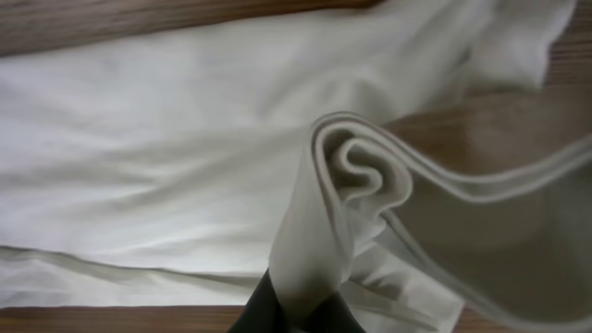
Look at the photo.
The point at <550, 17> from the point at <67, 166>, distance? (in millimetres) Roughly is fine. approx. 215 millimetres
Depth to the point at <276, 28>, please. (in millimetres) Roughly is fine. approx. 112 millimetres
What's the as-the-crow-flies distance from the point at <396, 20> to the point at <38, 17>? (in millimetres) Roughly is fine. approx. 137 millimetres
Estimate, in the real 3D scene, the distance from the point at <165, 182> to the point at <18, 38>. (in millimetres) Roughly is fine. approx. 83 millimetres
What distance separates the point at <396, 20> from the camera? (in millimetres) Roughly is fine. approx. 105 millimetres
Report the depth value at the point at <165, 182>. (in millimetres) Roughly is fine. approx. 154 millimetres
Is the point at <38, 17> in front of the point at <67, 166>, as seen from the camera? yep
Camera distance of the point at <550, 17>? (in millimetres) Roughly is fine. approx. 99 millimetres
